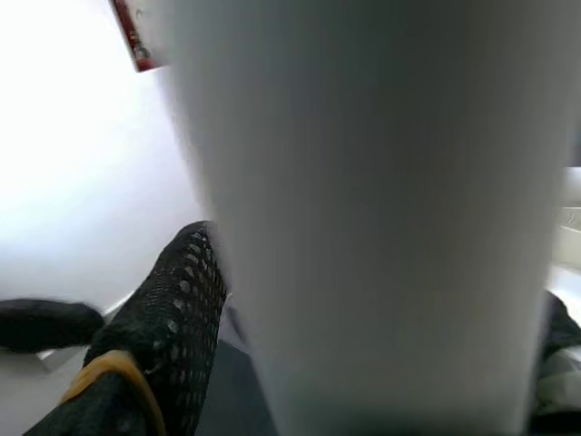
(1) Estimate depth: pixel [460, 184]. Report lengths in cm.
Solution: Approximately 4.1 centimeters.
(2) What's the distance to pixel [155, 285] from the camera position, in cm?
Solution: Approximately 6.5 centimeters.
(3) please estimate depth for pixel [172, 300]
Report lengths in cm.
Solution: Approximately 6.2 centimeters.
